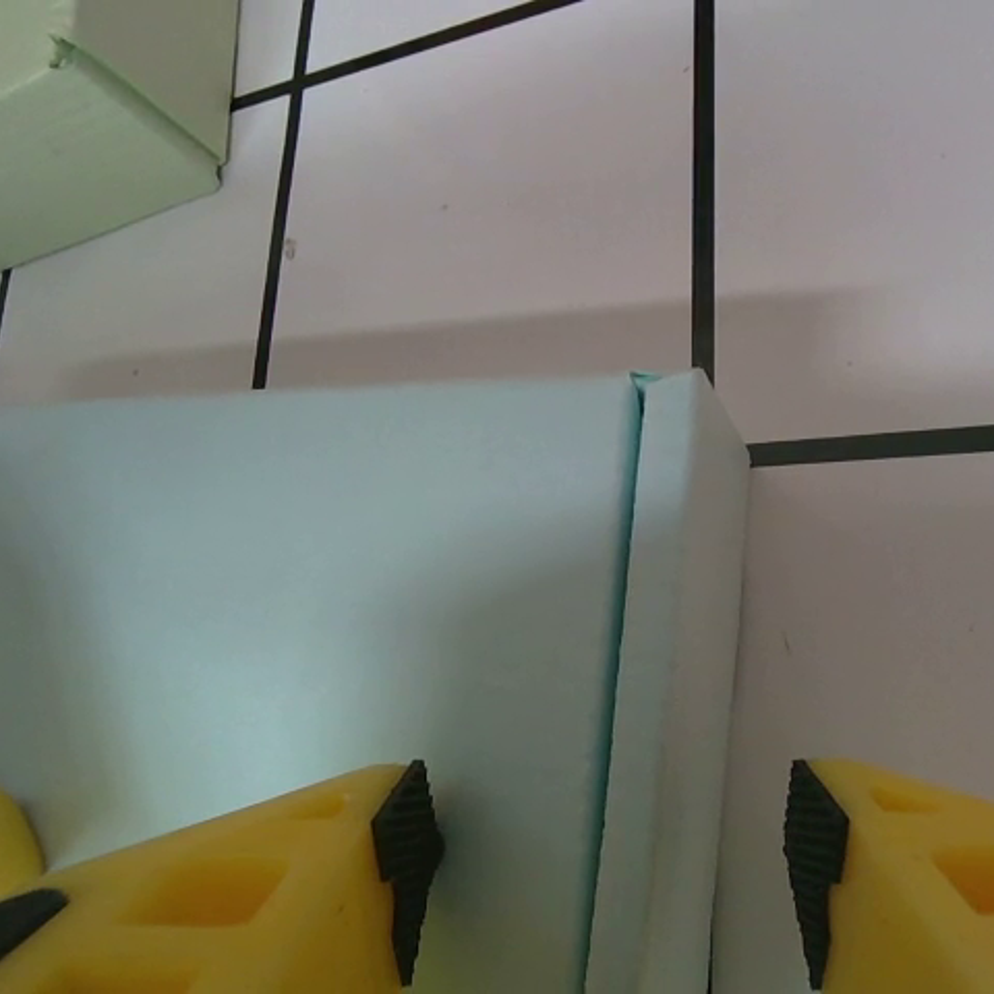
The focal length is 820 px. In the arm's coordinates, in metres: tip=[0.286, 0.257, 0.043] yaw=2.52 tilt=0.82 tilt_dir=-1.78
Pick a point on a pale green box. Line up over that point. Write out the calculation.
Pale green box: at (79, 112)
Where the gripper would land: (609, 807)
Offset right in the image: about -0.118 m
Offset up in the image: about 0.137 m
Image right, in the arm's axes = (cos(yaw), sin(yaw)) = (cos(2.52), sin(2.52)) = (-0.813, 0.582)
Image up, in the arm's axes = (-sin(yaw), cos(yaw)) = (-0.582, -0.813)
Move = offset right * image right + offset up * image up = -0.118 * (-0.813, 0.582) + 0.137 * (-0.582, -0.813) = (0.016, -0.180) m
Goal = tip + move = (0.286, 0.257) + (0.016, -0.180) = (0.302, 0.077) m
Length of the move = sqrt(0.016^2 + (-0.180)^2) = 0.181 m
Already lined up (within 0.02 m)? 0.181 >= 0.02, so no
